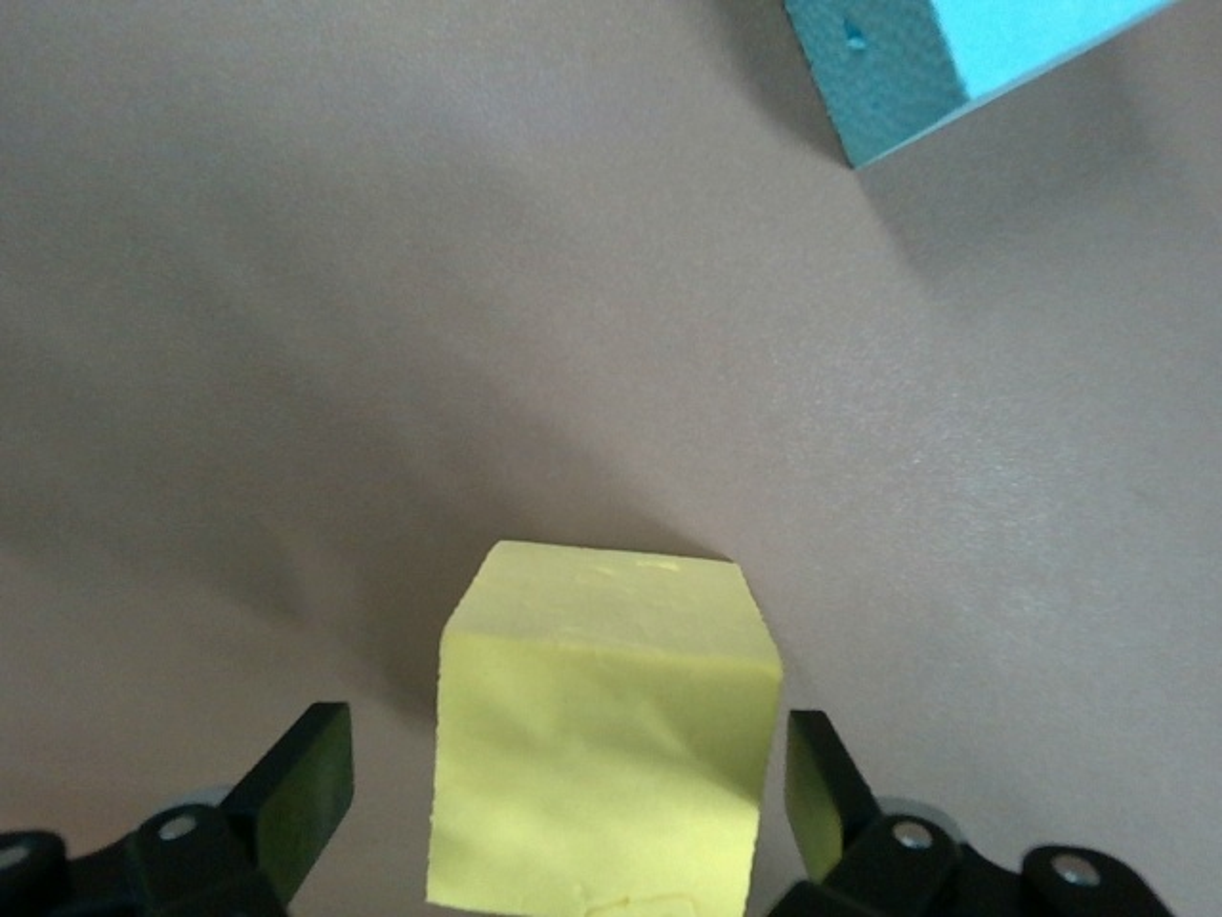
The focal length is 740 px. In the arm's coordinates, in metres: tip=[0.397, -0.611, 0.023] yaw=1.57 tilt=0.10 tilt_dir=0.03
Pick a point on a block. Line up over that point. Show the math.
Block: pixel (602, 747)
Going straight down, the gripper lands at: (570, 746)
Gap right in the picture ≈ 0.008 m
Gap up in the picture ≈ 0.017 m
Picture right, in the arm's axes = (cos(yaw), sin(yaw)) = (cos(1.57), sin(1.57)) = (0.001, 1.000)
Picture up, in the arm's axes = (-sin(yaw), cos(yaw)) = (-1.000, 0.001)
Move = gap right * picture right + gap up * picture up = 0.008 * (0.001, 1.000) + 0.017 * (-1.000, 0.001) = (-0.017, 0.008) m
New position = tip + move = (0.397, -0.611) + (-0.017, 0.008) = (0.380, -0.603) m
Length of the move = sqrt((-0.017)^2 + 0.008^2) = 0.019 m
Lined up before moving (within 0.02 m)? 0.019 < 0.02, so yes
